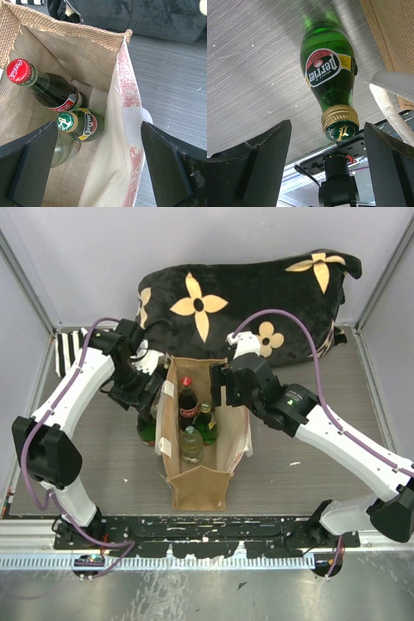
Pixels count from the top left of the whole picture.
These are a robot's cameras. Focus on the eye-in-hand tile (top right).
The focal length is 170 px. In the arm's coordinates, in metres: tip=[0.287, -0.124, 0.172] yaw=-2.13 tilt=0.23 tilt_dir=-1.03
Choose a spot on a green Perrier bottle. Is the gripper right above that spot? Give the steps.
Green Perrier bottle: at (329, 71)
Where the gripper would land: (317, 52)
Gap right in the picture ≈ 0.006 m
Gap up in the picture ≈ 0.034 m, ignoring height (the point only appears below the landing spot because of the viewpoint)
Picture right, in the arm's axes = (cos(yaw), sin(yaw)) = (cos(-2.13), sin(-2.13)) = (-0.531, -0.848)
Picture up, in the arm's axes = (-sin(yaw), cos(yaw)) = (0.848, -0.531)
Move = gap right · picture right + gap up · picture up = 0.006 · (-0.531, -0.848) + 0.034 · (0.848, -0.531) = (0.026, -0.023) m
Goal = tip + move = (0.287, -0.124) + (0.026, -0.023) = (0.313, -0.147) m
Distance to move = √(0.026² + (-0.023)²) = 0.035 m
Lined up (within 0.02 m)? 0.035 ≥ 0.02, so no
